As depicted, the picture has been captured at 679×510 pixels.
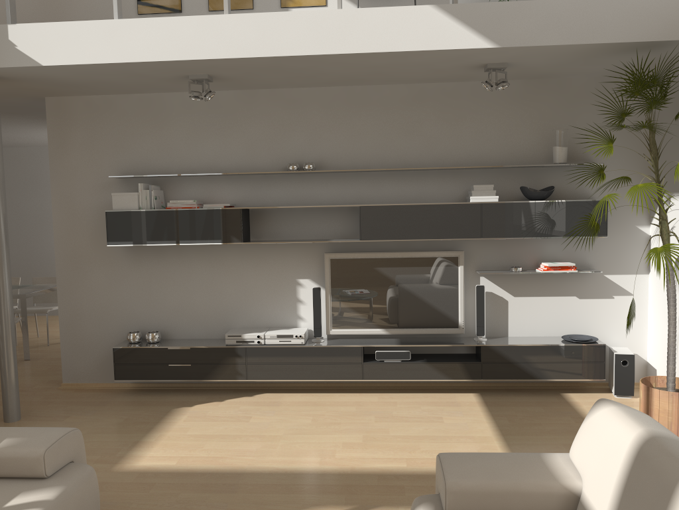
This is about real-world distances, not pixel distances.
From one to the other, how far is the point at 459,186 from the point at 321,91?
4.84ft

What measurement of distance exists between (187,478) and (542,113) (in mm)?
4005

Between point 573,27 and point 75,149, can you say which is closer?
point 573,27

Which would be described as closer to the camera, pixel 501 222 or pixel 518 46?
pixel 518 46

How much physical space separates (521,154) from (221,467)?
11.5ft

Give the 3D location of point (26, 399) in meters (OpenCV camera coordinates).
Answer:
(-2.79, 1.29, 5.25)

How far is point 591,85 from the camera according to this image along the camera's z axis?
198 inches

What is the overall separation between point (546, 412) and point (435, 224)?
1.73m

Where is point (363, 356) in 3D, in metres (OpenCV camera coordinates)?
(0.20, 0.87, 5.05)

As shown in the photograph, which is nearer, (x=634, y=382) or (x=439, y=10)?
(x=439, y=10)

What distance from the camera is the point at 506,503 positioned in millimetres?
2271

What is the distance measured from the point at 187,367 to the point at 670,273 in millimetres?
3906

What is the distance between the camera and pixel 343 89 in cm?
517

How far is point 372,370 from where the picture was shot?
5051 millimetres

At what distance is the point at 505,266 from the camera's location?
5.20 metres

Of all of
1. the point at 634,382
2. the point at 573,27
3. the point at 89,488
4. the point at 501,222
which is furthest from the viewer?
the point at 634,382

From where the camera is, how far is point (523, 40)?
398 centimetres

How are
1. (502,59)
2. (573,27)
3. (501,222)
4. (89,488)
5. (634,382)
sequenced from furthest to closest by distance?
(634,382)
(501,222)
(502,59)
(573,27)
(89,488)

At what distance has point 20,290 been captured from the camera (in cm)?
693

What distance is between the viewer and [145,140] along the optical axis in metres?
5.32

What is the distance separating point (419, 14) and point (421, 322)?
254cm

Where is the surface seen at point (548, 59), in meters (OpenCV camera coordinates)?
(1.55, -1.45, 4.36)

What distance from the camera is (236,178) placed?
5.29m
